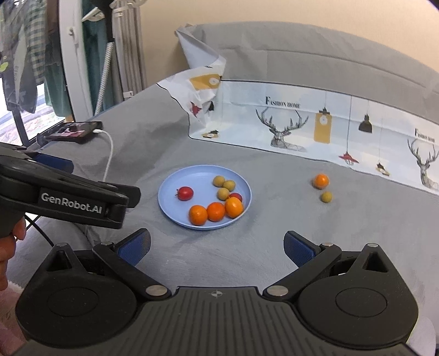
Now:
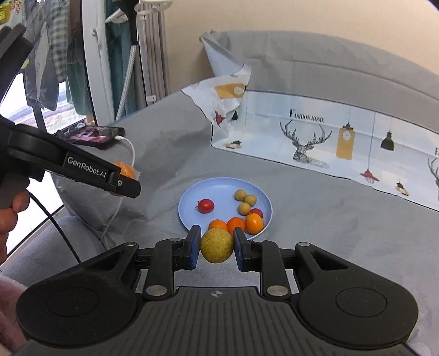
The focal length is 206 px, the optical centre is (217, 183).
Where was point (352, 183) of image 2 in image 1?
[331, 165]
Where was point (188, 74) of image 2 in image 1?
[164, 68]
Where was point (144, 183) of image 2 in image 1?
[123, 174]
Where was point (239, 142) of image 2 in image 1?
[216, 132]
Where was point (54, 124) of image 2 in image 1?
[34, 128]
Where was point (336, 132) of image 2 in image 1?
[313, 117]
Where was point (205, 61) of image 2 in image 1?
[181, 54]
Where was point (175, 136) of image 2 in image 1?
[152, 128]
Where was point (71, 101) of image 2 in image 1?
[49, 103]
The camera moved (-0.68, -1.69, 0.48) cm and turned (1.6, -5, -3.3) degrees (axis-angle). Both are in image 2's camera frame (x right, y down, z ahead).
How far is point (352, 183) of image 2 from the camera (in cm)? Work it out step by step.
In image 1: (331, 165)
Lens distortion: too large to triangulate
Depth by eye ≈ 51.0 cm
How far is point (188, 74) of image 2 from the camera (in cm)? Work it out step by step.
In image 1: (164, 68)
Lens distortion: too large to triangulate
Depth by eye ≈ 98.0 cm
